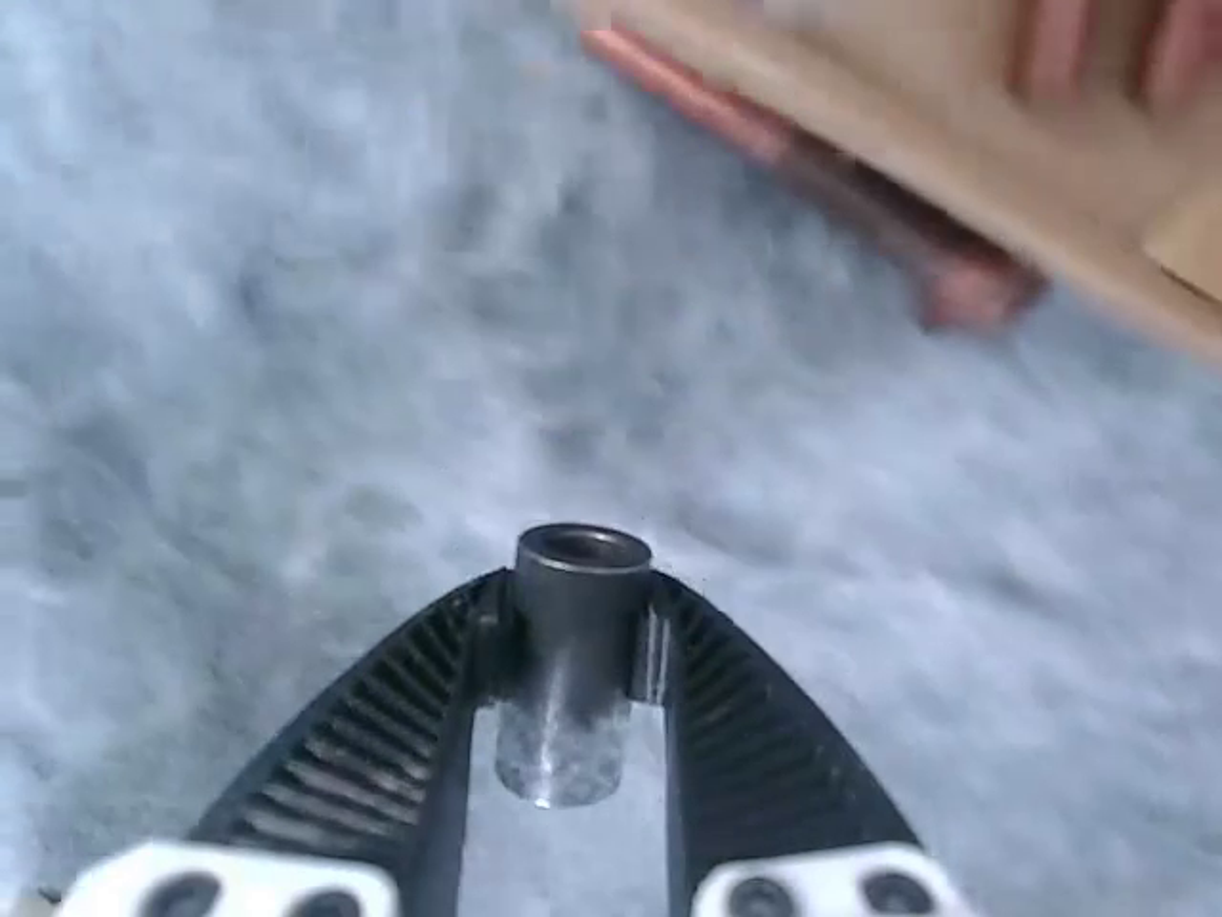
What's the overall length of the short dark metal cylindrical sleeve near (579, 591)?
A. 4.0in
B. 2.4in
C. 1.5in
C
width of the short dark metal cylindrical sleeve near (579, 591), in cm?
1.5cm.
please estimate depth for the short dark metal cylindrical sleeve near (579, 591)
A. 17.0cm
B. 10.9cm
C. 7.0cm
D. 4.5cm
B
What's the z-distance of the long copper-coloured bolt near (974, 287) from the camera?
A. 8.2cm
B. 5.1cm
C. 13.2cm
C
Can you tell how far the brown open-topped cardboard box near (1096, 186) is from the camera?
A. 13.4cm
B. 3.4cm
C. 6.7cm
A
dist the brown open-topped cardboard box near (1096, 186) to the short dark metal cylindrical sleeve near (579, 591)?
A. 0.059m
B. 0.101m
B
